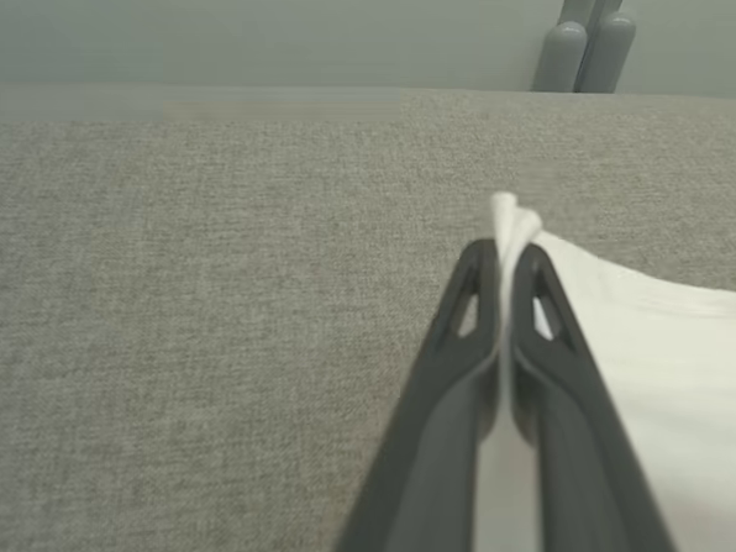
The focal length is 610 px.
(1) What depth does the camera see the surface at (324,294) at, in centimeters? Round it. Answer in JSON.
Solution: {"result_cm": 16}
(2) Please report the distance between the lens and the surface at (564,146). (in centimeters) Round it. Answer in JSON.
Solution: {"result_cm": 21}
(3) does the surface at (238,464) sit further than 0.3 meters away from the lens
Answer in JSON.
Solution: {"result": false}
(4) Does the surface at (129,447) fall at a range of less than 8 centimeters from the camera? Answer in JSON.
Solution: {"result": false}
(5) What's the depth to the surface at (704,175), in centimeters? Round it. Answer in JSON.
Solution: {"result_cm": 20}
